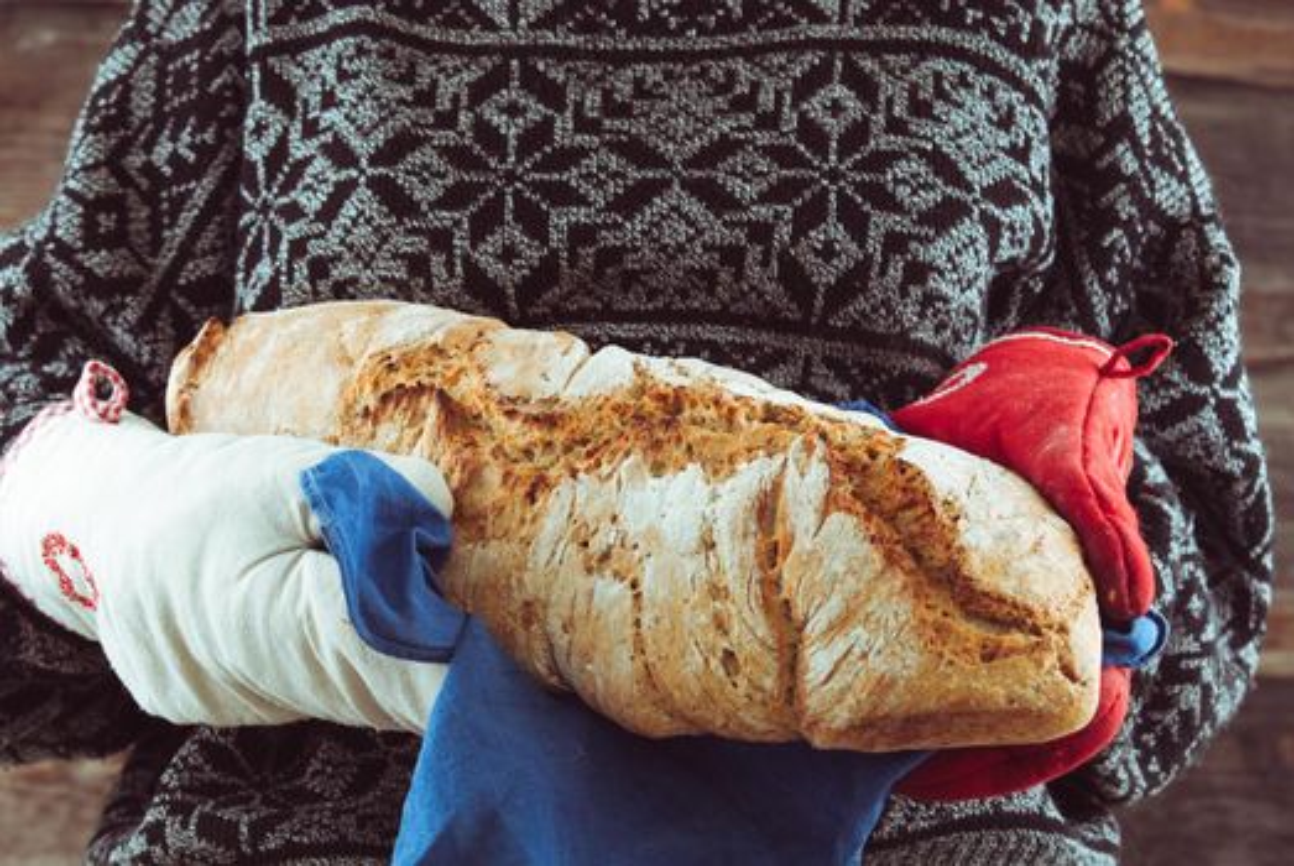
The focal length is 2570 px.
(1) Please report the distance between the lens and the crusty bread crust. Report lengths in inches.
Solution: 37.2 inches
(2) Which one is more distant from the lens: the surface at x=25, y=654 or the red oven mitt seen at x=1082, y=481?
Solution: the surface at x=25, y=654
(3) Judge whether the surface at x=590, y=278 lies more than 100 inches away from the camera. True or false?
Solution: false
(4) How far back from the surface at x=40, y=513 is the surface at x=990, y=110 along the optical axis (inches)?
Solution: 7.2 inches
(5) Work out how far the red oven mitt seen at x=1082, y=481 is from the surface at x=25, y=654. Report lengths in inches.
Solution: 21.8 inches
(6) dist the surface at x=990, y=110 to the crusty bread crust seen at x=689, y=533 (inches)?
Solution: 16.5 inches
